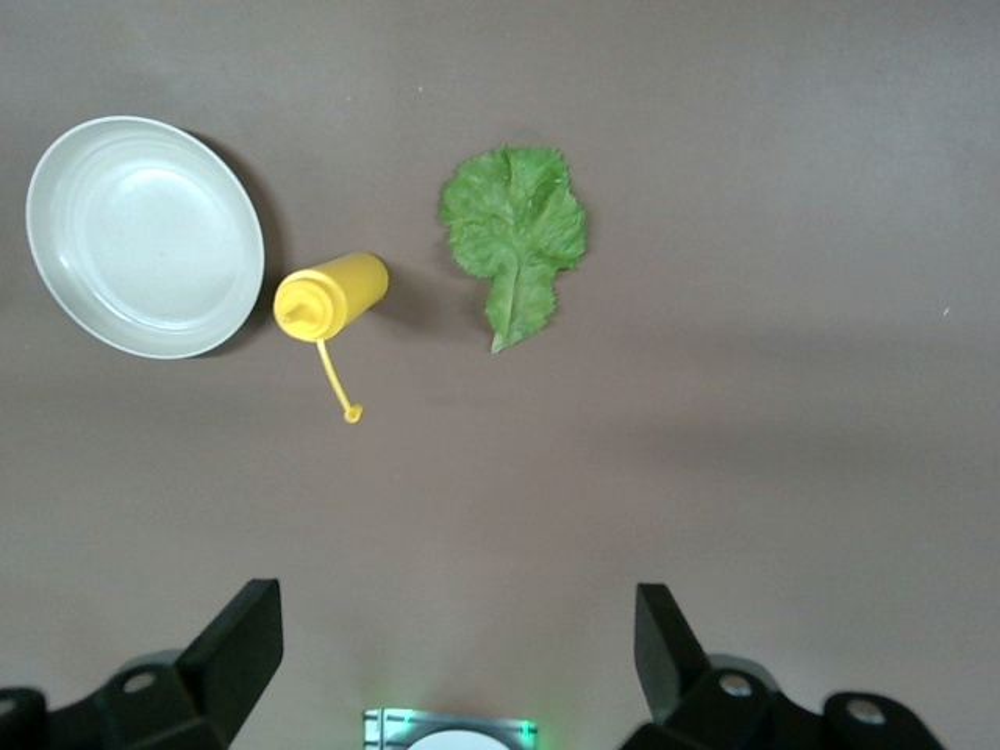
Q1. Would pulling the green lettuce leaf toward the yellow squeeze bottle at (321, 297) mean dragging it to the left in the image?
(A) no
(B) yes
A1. (B) yes

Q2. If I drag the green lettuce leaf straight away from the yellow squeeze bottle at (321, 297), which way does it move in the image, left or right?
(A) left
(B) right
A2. (B) right

